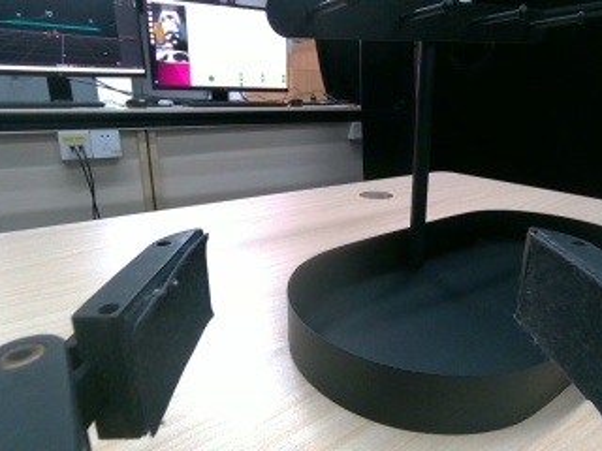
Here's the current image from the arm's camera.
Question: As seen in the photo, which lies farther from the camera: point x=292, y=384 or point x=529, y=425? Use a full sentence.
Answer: From the camera's viewpoint, the farther of point x=292, y=384 and point x=529, y=425 is point x=292, y=384.

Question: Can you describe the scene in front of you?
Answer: A black stand with an upright pole, a row of pegs at the top and a rounded tray-like base sits on a light wood-look table, with my two dark gripper fingers on either side of the view. Behind the table, two lit monitors rest on another desk, and a wall socket with cables plugged in is visible below them.

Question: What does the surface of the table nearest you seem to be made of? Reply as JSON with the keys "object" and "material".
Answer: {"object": "table surface", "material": "wood or wood-look laminate"}

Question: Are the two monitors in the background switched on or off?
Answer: Switched on

